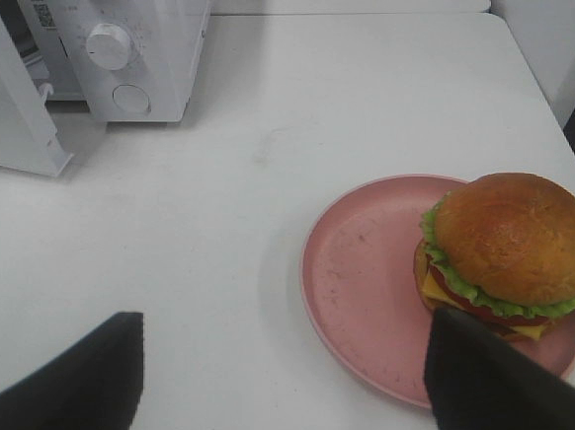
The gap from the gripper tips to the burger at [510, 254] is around 22 cm.
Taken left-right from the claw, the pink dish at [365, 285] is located 7 cm to the right.
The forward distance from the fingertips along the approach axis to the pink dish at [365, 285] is 25 cm.
